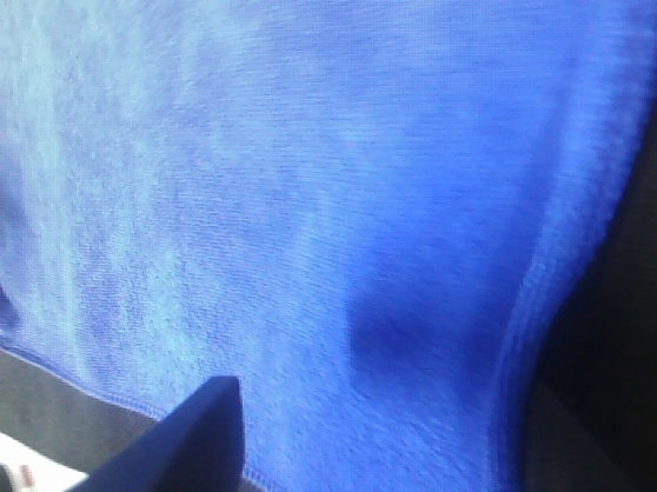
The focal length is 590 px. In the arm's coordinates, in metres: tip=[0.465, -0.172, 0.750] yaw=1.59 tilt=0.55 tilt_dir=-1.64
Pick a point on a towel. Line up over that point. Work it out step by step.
Towel: at (296, 154)
Going straight down, the gripper lands at: (399, 394)
Gap right in the image ~ -0.029 m
Gap up in the image ~ 0.049 m
Image right, in the arm's axes = (cos(yaw), sin(yaw)) = (cos(1.59), sin(1.59)) = (-0.019, 1.000)
Image up, in the arm's axes = (-sin(yaw), cos(yaw)) = (-1.000, -0.019)
Move = gap right * image right + gap up * image up = -0.029 * (-0.019, 1.000) + 0.049 * (-1.000, -0.019) = (-0.048, -0.030) m
Target = tip + move = (0.465, -0.172) + (-0.048, -0.030) = (0.417, -0.202) m
Length of the move = sqrt((-0.048)**2 + (-0.030)**2) = 0.057 m
Already lined up (within 0.02 m)? 0.057 >= 0.02, so no
